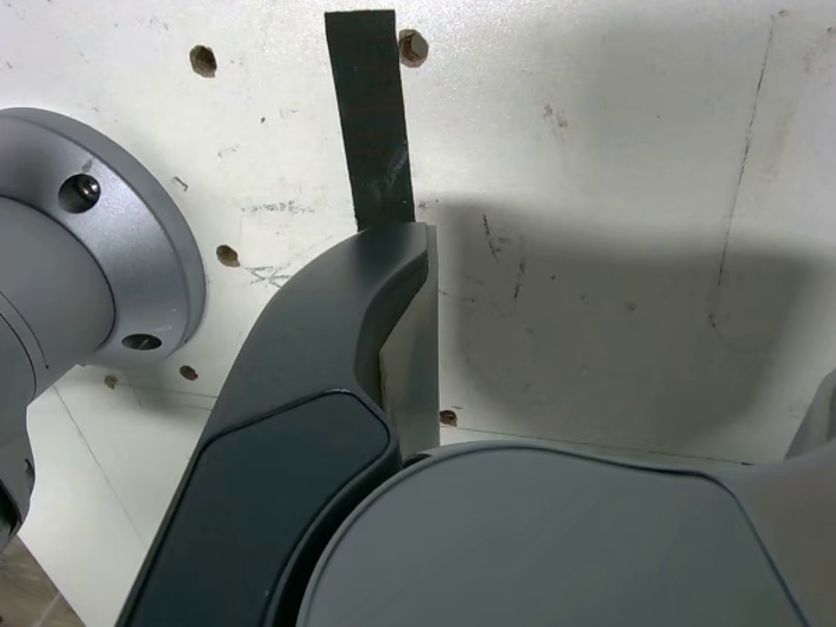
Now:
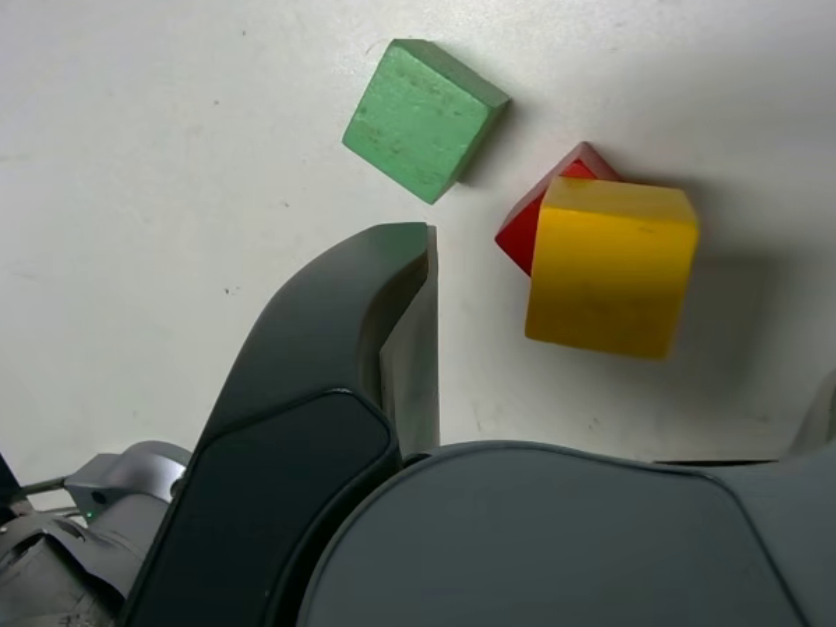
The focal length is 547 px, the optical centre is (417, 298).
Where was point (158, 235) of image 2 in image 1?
out of view
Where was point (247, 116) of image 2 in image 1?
out of view
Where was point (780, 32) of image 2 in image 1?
out of view
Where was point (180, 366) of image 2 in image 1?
out of view
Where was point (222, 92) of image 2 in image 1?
out of view
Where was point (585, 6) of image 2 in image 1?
out of view
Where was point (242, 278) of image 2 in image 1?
out of view
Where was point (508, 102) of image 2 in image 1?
out of view
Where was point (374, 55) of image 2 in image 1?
out of view
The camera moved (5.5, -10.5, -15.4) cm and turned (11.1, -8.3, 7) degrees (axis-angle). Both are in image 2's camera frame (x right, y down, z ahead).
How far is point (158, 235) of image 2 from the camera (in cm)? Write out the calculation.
Match in image 1: out of view, so can't triangulate
Depth ≈ 28.9 cm
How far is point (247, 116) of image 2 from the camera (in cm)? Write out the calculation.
Match in image 1: out of view, so can't triangulate
Depth ≈ 24.4 cm
